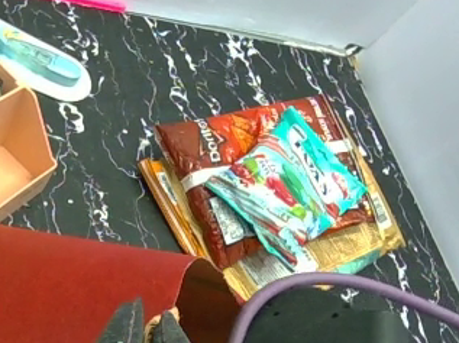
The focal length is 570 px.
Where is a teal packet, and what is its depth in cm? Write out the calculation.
Position in the image: (288, 187)
Edges: (253, 150), (328, 228)
Apparent size = √((328 − 253)² + (228 − 150)²) = 108 px
Real size ≈ 12.4 cm
Depth = focal length × real size / apparent size = 570 × 12.4 / 108 = 65.4 cm
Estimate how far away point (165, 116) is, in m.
0.69
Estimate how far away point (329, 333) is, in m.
0.24
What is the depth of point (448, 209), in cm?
86.3
